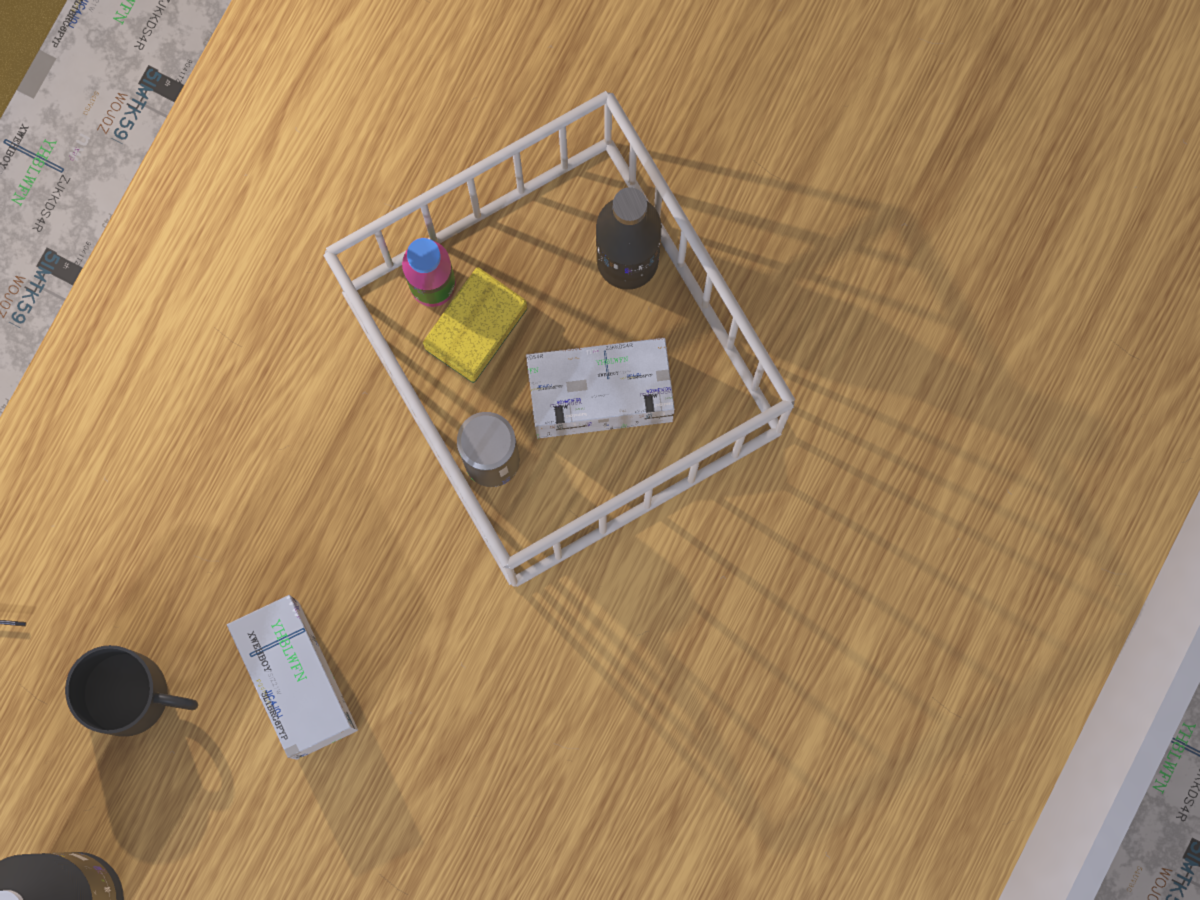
**Question:** Need depth of the mug near (119, 691) from the camera.
**Answer:** The mug near (119, 691) appears at a camera distance of 2.54 m.

**Question:** What's the distance to the box near (600, 388) from the camera position?
**Answer:** The depth of the box near (600, 388) is 2.50 m.

**Question:** Work out how far the bottle near (429, 272) is from the camera's viewpoint.
**Answer:** From the lens, the bottle near (429, 272) is about 2.48 m away.

**Question:** What distance is the can near (488, 449) from the camera at?
**Answer:** The can near (488, 449) is at a depth of 2.44 m.

